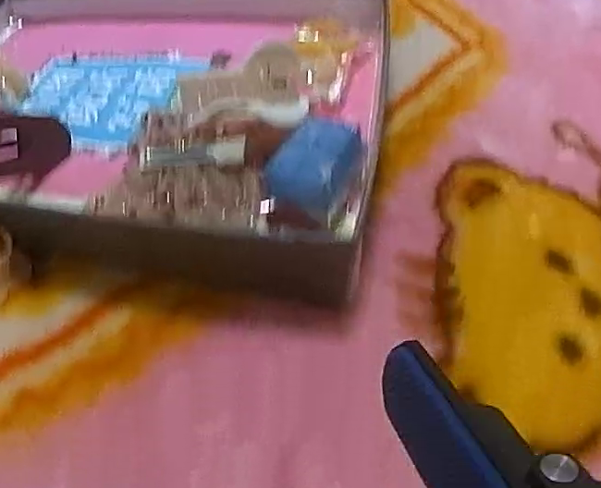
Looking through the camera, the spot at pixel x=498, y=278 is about 22.9 centimetres away.
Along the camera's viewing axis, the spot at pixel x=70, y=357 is 20.9 centimetres out.
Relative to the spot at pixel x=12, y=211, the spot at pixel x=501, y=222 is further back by 3.6 centimetres.
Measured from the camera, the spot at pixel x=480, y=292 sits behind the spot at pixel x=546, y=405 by 3.8 centimetres.
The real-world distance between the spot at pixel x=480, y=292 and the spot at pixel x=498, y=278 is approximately 1.1 centimetres.
